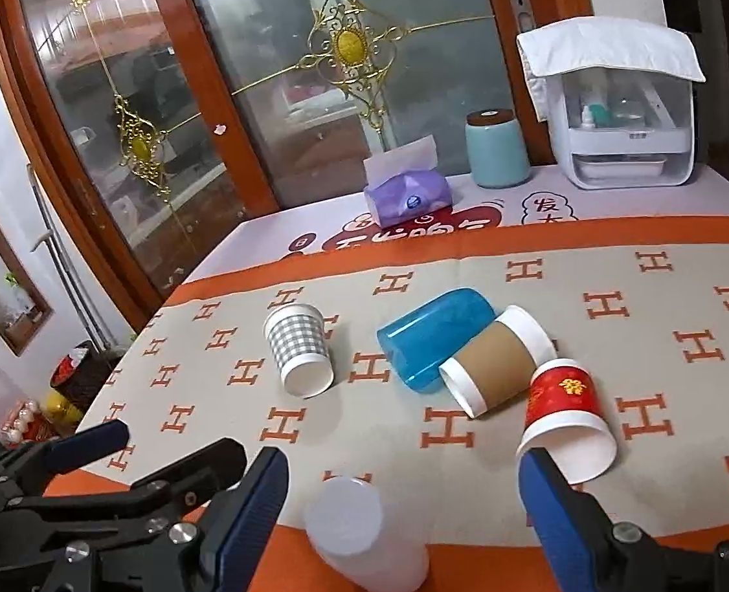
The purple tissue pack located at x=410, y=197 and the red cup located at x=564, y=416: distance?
~49.5 centimetres.

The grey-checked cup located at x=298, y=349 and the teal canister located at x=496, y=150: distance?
~49.1 centimetres.

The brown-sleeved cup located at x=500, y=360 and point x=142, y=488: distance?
~26.3 centimetres.

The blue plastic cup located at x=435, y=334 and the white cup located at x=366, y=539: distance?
~20.1 centimetres.

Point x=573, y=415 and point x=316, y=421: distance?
~24.5 centimetres.

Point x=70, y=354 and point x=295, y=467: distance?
~147.8 centimetres.

